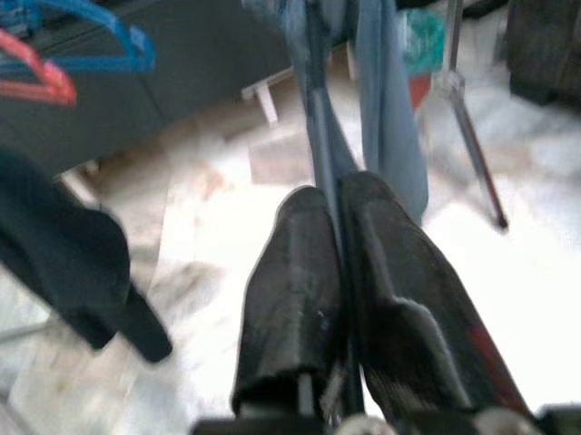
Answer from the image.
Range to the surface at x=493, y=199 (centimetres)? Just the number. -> 88.9
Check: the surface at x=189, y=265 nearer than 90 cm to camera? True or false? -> False
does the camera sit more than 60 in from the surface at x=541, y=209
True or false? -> False
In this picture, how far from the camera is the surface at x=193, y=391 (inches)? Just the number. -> 32.6
